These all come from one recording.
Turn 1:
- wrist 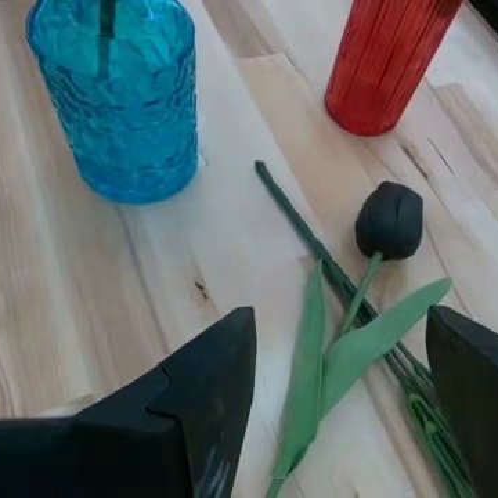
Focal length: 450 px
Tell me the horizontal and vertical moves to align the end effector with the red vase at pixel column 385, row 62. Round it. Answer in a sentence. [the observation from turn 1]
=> To face the red vase at pixel column 385, row 62 head-on, the hand should translate 1 inch to the right and 3 inches up.
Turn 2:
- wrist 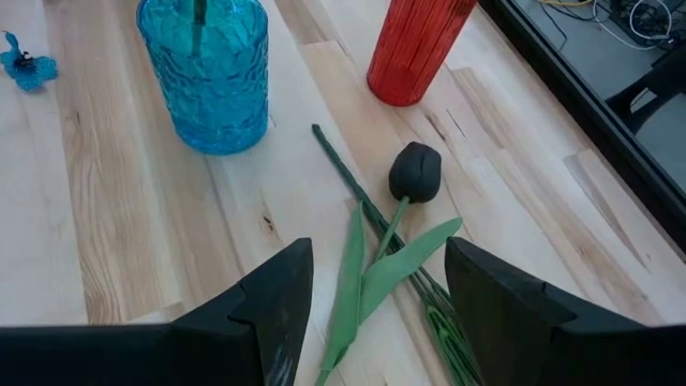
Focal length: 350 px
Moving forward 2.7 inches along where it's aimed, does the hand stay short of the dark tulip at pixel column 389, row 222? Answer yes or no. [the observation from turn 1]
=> Yes.
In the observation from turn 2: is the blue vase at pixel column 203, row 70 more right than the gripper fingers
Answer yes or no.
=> No.
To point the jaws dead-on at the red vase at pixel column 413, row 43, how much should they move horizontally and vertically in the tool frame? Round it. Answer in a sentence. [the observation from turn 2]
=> Lining up the fingers on the red vase at pixel column 413, row 43 means moving them 1 inch to the right and 3 inches up.
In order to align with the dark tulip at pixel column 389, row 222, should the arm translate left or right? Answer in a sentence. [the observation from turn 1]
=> Relative to the end effector, the dark tulip at pixel column 389, row 222 falls on the right.
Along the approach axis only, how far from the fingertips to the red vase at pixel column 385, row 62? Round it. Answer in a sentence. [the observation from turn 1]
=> Counting only the direction the gripper points, the red vase at pixel column 385, row 62 is ahead of the jaw tips by 7 inches.
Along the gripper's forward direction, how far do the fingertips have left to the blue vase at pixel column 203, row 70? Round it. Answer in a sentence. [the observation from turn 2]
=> The along-axis distance from the fingertips to the blue vase at pixel column 203, row 70 works out to 3 inches.
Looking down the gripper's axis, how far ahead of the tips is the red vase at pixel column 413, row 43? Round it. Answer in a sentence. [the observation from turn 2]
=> The remaining forward travel before the fingers are even with the red vase at pixel column 413, row 43 is 7 inches.
